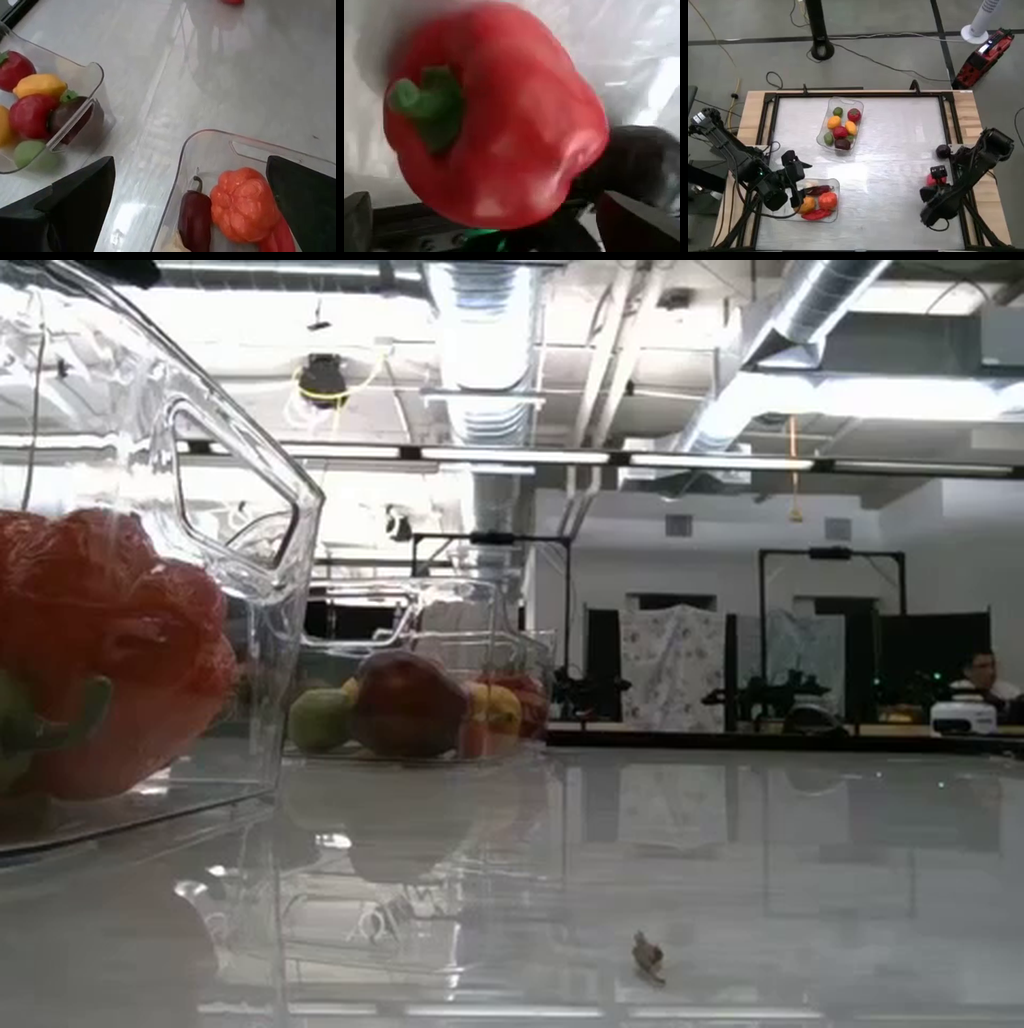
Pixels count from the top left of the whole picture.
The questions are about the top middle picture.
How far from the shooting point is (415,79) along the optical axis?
139 millimetres

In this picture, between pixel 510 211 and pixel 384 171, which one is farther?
pixel 384 171

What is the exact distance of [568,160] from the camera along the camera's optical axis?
130mm

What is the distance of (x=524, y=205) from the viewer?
133mm

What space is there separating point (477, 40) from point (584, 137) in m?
0.05

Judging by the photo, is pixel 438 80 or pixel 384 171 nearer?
pixel 438 80

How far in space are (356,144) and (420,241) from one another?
0.08 meters

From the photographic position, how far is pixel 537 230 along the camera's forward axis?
228 mm

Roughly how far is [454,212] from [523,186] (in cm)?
2.9

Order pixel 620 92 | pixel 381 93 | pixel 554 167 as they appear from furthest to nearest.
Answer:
pixel 620 92 > pixel 381 93 > pixel 554 167

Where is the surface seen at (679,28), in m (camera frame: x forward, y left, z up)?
(0.236, -0.099, 0.058)

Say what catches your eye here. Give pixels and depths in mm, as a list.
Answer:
- red bell pepper (493, 113): 119 mm

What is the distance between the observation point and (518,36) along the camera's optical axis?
5.18 inches

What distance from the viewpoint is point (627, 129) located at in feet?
0.79

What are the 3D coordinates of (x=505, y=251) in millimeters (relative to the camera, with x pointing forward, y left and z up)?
(238, 5, -85)

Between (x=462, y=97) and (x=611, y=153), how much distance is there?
0.13 metres

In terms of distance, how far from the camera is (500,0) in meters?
0.16

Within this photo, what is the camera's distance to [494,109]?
4.67 inches
